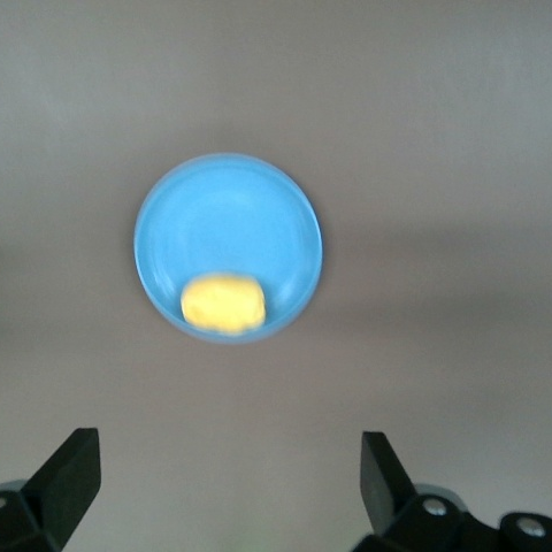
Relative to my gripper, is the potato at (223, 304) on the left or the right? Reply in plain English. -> Left.
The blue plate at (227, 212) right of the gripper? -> no
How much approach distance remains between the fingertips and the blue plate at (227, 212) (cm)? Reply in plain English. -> Still 32.7 centimeters.
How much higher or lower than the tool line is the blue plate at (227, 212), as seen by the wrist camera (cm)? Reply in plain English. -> 9.3 centimeters up in the wrist view.
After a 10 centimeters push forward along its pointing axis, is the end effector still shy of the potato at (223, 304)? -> yes
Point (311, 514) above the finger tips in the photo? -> No.
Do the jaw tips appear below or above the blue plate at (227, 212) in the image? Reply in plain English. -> The jaw tips appear below the blue plate at (227, 212) in the image.
